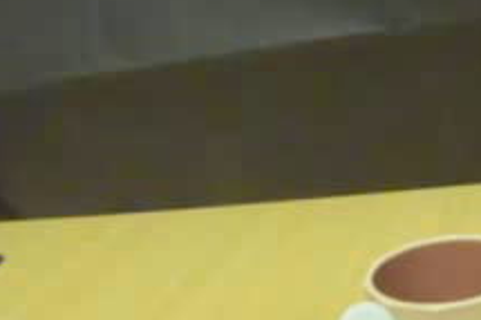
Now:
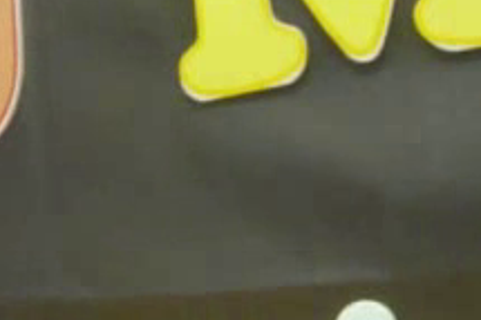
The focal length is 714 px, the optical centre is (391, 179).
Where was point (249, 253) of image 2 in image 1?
[270, 23]
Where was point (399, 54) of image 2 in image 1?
out of view
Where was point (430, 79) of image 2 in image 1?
out of view
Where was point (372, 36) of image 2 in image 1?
out of view
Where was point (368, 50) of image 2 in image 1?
out of view
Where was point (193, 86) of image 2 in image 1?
out of view
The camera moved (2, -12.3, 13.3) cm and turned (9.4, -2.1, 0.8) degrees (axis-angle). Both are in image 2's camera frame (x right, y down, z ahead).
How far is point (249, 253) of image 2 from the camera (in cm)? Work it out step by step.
Same point in image 1: (270, 23)
Lens distortion: too large to triangulate
Depth ≈ 54.9 cm
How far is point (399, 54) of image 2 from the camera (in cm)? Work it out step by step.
Same point in image 1: out of view, so can't triangulate
Depth ≈ 50.3 cm
